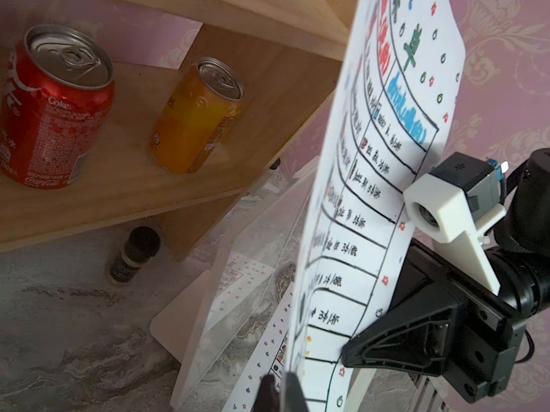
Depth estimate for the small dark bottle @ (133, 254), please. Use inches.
17.7 in
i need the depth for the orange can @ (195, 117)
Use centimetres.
32.9 cm
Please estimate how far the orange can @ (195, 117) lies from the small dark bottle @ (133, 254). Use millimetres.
214 mm
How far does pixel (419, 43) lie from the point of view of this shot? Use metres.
0.165 m
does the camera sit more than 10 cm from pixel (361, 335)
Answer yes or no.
yes
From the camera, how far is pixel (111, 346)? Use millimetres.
463 mm
